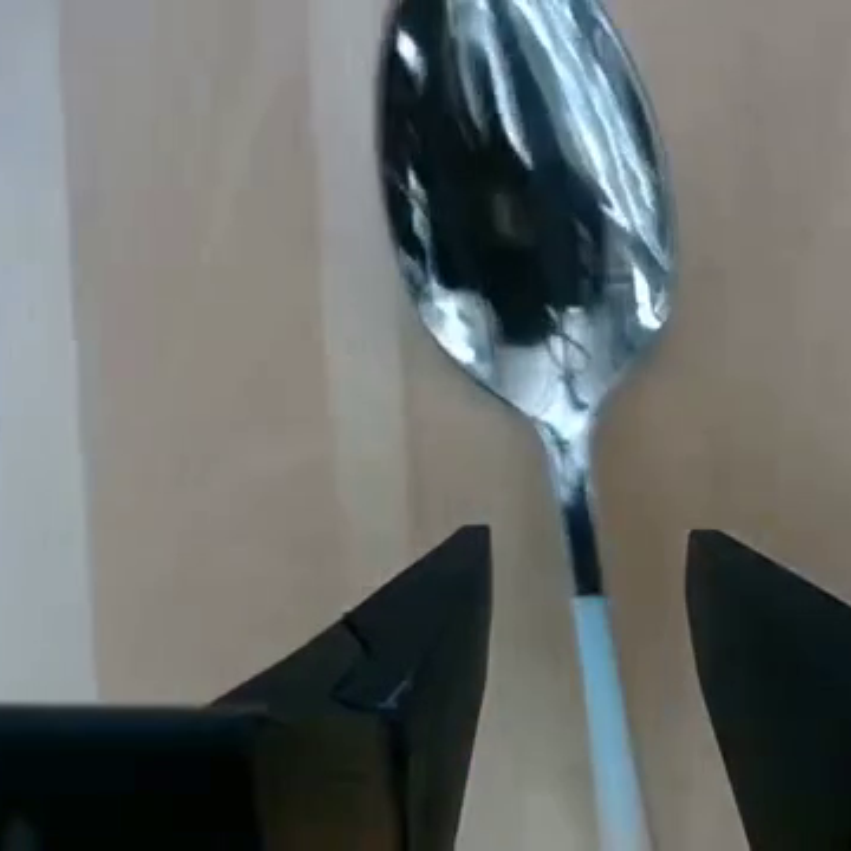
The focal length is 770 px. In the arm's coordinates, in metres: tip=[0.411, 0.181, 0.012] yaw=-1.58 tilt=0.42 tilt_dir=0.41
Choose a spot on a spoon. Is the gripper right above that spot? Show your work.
Spoon: pixel (525, 225)
Spot straight below the gripper: (600, 551)
Error right in the image ≈ -0.010 m
Error up in the image ≈ 0.052 m
Image right, in the arm's axes = (cos(yaw), sin(yaw)) = (cos(-1.58), sin(-1.58)) = (-0.009, -1.000)
Image up, in the arm's axes = (-sin(yaw), cos(yaw)) = (1.000, -0.009)
Move = error right * image right + error up * image up = -0.010 * (-0.009, -1.000) + 0.052 * (1.000, -0.009) = (0.052, 0.010) m
New position = tip + move = (0.411, 0.181) + (0.052, 0.010) = (0.463, 0.191) m
Distance to move = sqrt(0.052^2 + 0.010^2) = 0.053 m
Lined up (within 0.02 m)? 0.053 >= 0.02, so no
